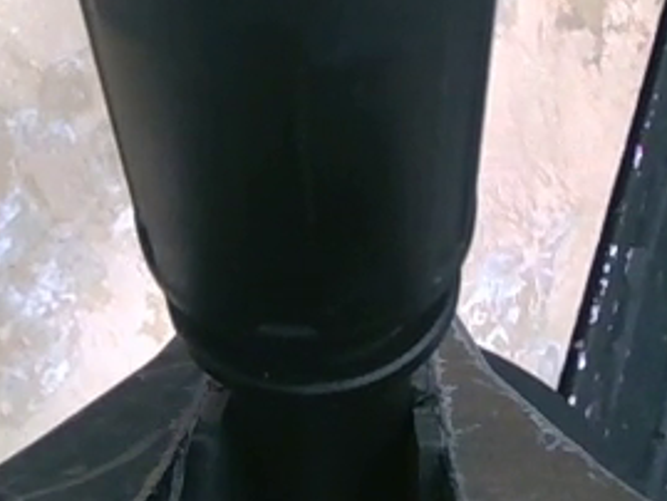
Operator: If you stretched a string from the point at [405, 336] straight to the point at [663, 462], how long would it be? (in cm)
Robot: It comes to 35.6 cm.
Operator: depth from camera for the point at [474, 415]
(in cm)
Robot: 9.5 cm from the camera.
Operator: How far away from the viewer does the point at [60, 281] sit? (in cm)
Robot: Maybe 34.3 cm.
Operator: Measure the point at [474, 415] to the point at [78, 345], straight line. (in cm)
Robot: Looks like 26.4 cm.
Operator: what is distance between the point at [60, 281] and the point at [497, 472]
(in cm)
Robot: Somewhere around 27.8 cm.
